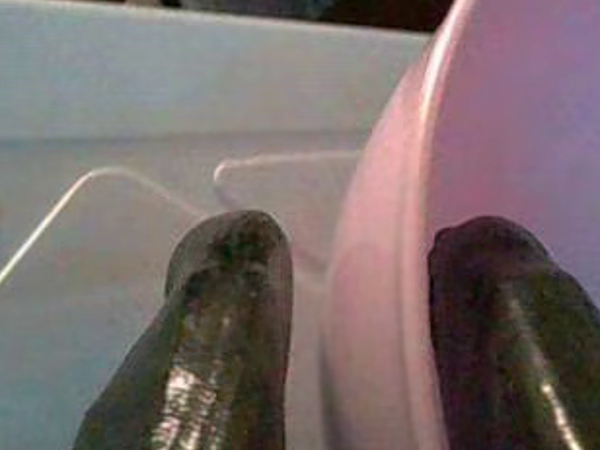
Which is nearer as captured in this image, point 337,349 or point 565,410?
point 565,410

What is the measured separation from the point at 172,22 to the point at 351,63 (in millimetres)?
40

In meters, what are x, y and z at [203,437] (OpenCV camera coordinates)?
(-0.007, 0.016, 0.061)

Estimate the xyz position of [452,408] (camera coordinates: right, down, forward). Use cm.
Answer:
(1.5, 1.8, 7.6)

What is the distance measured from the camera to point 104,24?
0.128 metres

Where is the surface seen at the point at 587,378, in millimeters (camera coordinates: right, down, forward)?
(24, 13, 65)

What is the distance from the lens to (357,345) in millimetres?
84

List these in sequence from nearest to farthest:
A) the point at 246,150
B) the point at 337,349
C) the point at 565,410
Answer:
the point at 565,410 < the point at 337,349 < the point at 246,150

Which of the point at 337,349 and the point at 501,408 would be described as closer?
the point at 501,408

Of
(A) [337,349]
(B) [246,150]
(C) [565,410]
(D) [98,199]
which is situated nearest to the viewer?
(C) [565,410]

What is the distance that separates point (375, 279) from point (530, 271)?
0.61 inches

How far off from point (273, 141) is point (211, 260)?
64mm

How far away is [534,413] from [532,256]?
2.1 cm

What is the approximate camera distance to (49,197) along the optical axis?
114mm

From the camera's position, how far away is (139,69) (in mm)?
131

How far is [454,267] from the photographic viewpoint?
83mm

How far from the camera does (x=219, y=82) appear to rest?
0.463 feet

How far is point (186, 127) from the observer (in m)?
0.135

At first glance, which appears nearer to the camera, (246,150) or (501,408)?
(501,408)

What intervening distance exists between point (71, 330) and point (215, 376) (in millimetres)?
46

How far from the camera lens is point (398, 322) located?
2.91 inches

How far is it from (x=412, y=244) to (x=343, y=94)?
8.6 centimetres

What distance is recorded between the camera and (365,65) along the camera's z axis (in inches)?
6.39
